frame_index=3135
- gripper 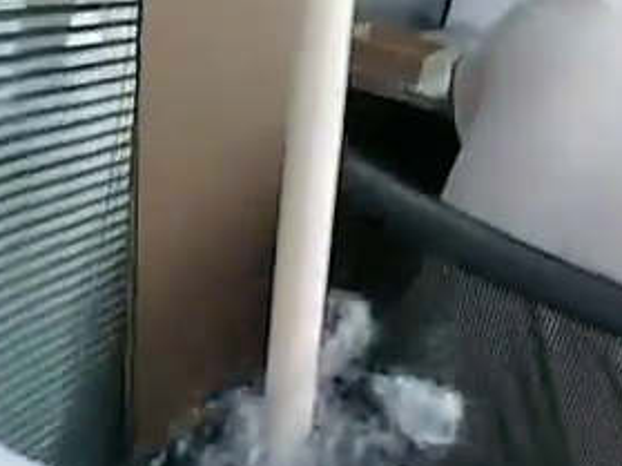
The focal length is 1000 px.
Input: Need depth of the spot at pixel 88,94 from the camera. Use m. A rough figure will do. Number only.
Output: 1.2
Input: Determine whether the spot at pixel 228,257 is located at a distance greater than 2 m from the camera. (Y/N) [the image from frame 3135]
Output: N
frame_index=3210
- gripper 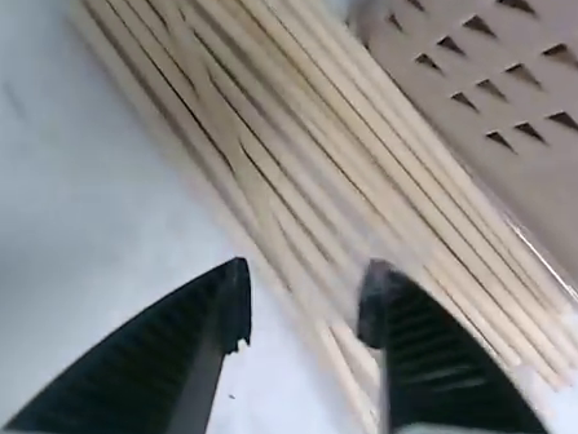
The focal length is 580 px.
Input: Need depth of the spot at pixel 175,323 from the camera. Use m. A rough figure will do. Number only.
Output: 0.1
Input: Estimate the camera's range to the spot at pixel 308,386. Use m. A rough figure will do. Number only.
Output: 0.2
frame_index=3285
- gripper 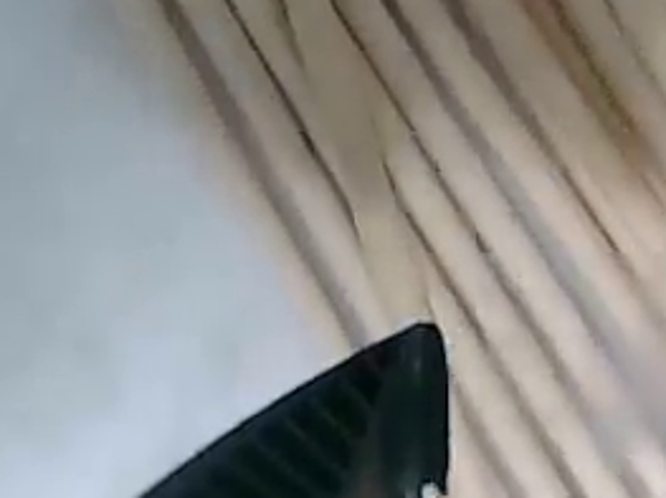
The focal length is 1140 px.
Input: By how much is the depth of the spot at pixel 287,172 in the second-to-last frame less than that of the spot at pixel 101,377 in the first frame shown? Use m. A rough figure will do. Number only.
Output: 1.1
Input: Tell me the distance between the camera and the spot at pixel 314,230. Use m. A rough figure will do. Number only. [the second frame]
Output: 0.2
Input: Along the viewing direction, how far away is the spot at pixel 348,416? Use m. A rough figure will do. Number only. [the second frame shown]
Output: 0.2
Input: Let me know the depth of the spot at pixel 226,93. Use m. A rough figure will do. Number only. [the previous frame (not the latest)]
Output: 0.2
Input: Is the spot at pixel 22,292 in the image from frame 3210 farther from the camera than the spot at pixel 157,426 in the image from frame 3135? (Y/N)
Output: N
